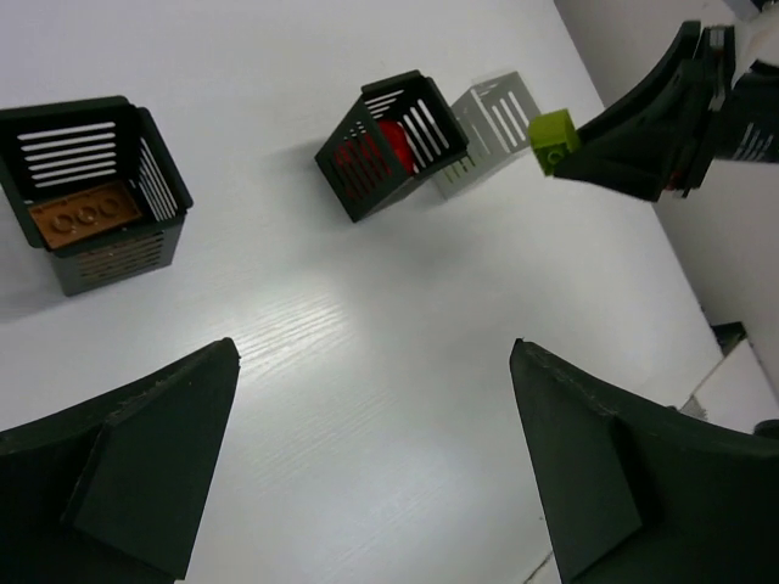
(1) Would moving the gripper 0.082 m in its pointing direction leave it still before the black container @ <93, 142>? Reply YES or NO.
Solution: YES
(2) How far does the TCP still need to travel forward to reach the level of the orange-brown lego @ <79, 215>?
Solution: 0.179 m
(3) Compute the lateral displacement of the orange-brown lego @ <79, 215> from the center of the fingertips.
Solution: left: 0.216 m
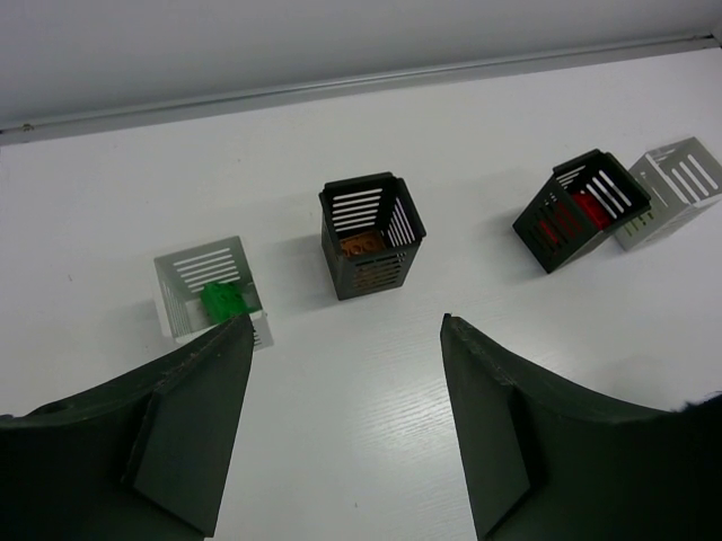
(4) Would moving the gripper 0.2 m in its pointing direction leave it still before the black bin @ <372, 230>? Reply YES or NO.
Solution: YES
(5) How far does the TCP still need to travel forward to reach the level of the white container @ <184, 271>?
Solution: 0.182 m
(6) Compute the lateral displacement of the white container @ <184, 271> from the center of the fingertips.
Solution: left: 0.159 m
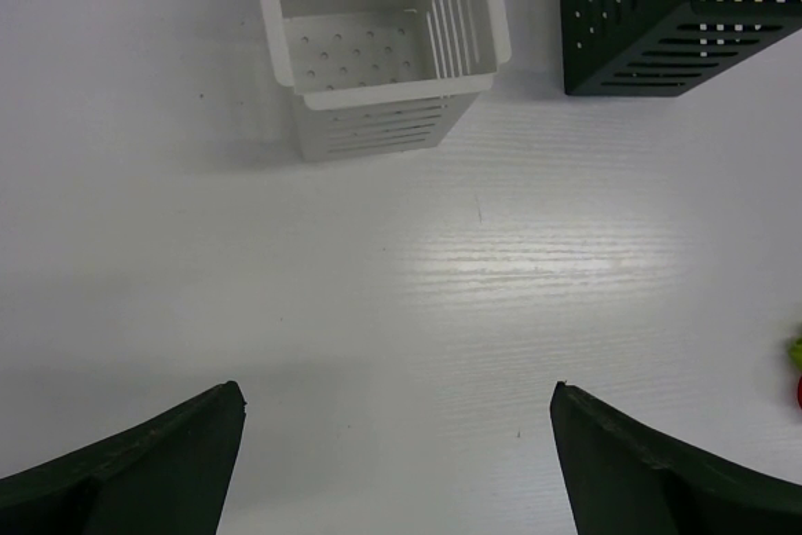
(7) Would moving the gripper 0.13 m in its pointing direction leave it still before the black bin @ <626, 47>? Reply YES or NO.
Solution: YES
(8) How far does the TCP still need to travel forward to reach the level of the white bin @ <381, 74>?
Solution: 0.209 m
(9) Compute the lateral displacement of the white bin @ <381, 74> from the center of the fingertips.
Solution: left: 0.012 m
